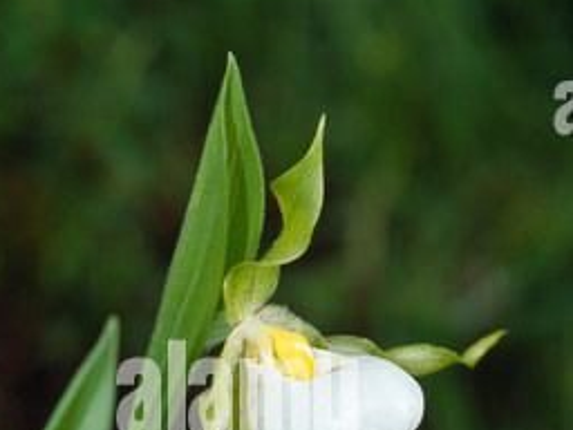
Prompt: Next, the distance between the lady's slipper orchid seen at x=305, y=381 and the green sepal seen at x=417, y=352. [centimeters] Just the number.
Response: 1.5

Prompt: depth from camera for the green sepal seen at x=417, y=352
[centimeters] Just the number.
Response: 20.8

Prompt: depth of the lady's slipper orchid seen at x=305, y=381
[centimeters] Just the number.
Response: 20.4

